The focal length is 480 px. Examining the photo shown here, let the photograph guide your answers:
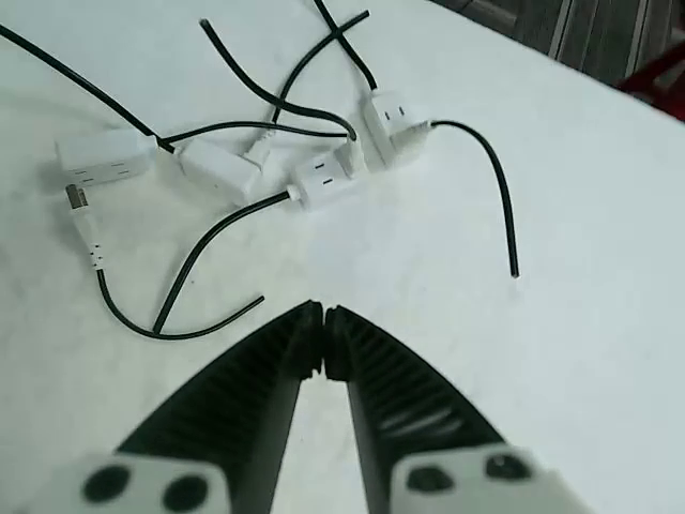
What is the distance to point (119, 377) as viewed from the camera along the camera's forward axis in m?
0.288

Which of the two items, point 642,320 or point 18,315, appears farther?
point 642,320

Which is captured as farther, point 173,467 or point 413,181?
point 413,181

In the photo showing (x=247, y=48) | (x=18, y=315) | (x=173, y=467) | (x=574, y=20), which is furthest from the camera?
(x=574, y=20)

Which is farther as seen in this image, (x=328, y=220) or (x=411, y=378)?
(x=328, y=220)

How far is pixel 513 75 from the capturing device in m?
0.400

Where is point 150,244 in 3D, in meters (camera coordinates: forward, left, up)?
(0.310, 0.129, 0.008)

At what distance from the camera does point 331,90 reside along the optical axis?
0.364m

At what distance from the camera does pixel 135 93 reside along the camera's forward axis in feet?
1.100

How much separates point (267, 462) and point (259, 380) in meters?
0.016

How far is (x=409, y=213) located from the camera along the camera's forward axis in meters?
0.351

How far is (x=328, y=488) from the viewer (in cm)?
29.5

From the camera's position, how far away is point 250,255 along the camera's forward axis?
1.053 feet

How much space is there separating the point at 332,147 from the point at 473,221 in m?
0.118

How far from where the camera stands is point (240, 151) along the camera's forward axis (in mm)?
337

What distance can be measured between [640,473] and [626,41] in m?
1.504

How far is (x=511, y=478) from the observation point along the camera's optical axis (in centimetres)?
7.7

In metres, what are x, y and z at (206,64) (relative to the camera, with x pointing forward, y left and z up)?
(0.350, 0.106, 0.139)

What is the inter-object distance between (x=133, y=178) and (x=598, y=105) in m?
0.372

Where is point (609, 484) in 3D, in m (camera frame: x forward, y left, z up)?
(0.330, -0.176, -0.155)

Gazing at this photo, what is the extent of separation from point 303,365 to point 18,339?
0.812 feet

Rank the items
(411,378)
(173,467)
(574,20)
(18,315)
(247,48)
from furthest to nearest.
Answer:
(574,20)
(247,48)
(18,315)
(411,378)
(173,467)

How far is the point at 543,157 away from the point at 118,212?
315 mm
